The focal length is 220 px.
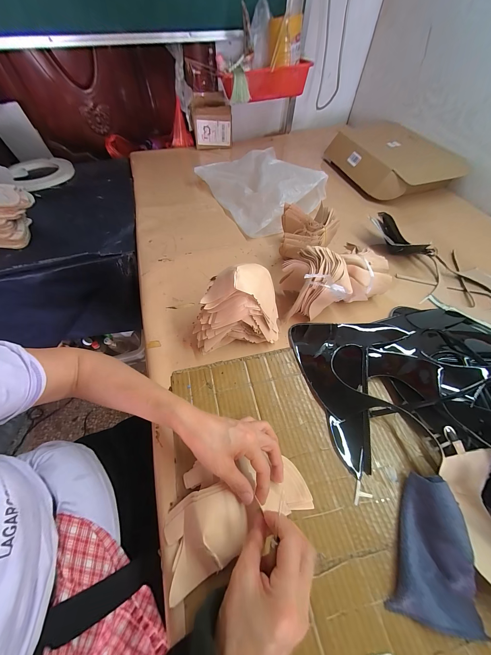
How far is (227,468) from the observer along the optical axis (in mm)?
260

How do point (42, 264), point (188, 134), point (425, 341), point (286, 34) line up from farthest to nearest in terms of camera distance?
point (188, 134), point (286, 34), point (42, 264), point (425, 341)

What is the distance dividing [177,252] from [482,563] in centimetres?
70.8

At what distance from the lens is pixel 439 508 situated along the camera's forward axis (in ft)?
0.890

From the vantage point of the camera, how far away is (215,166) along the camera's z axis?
2.431ft

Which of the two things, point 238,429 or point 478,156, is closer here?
point 238,429

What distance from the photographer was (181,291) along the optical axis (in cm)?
51.0

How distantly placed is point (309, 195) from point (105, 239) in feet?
1.986

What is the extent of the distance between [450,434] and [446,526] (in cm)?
10.9

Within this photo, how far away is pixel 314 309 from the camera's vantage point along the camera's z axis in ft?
1.461

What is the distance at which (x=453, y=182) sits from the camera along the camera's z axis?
754 millimetres

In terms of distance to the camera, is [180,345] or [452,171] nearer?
[180,345]

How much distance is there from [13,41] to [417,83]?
4.298ft

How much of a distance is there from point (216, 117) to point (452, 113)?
0.804 meters

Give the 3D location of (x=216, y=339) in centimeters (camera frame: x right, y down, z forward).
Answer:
(-5.1, 2.1, 39.8)

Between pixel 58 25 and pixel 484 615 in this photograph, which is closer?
pixel 484 615

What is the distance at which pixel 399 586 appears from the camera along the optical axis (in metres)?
0.256

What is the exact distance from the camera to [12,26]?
63.4 centimetres

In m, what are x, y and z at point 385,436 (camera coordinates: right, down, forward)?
(0.217, 0.168, 0.348)

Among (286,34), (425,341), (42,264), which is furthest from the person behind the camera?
(286,34)

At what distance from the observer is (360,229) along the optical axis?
665mm

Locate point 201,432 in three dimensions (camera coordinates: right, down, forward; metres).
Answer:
(-0.051, 0.123, 0.264)

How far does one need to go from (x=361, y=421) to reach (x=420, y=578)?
0.170m
